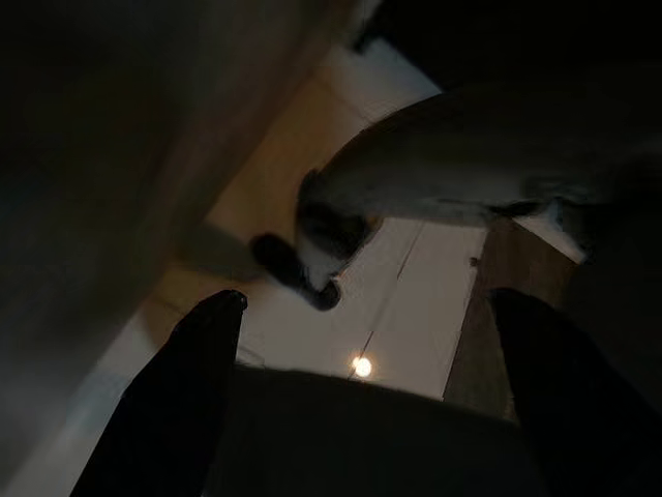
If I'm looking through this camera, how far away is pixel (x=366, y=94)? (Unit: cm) 90.5 cm
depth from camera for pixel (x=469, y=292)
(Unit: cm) 93.8 cm
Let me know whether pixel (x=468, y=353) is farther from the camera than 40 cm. Yes
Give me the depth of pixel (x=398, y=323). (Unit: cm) 83.6 cm
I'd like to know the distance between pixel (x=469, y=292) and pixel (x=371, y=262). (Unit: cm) 25.6 cm
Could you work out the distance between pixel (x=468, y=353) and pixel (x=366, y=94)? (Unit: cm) 59.2 cm
